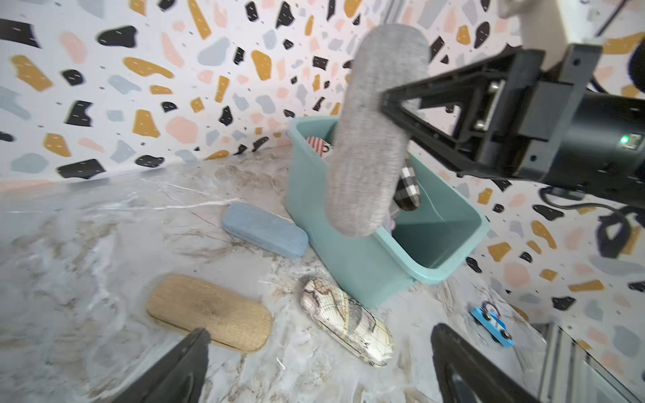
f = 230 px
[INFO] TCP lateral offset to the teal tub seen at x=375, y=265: Right 7.8 centimetres
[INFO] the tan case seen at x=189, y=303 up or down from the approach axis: Down
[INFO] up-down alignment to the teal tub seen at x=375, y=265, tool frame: Down 11.8 centimetres
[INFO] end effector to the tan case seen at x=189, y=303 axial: 14.8 centimetres
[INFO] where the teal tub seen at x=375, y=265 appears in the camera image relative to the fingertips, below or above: Above
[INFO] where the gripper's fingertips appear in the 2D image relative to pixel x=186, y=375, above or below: Above
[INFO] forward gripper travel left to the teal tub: 18.5 centimetres
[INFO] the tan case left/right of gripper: Left
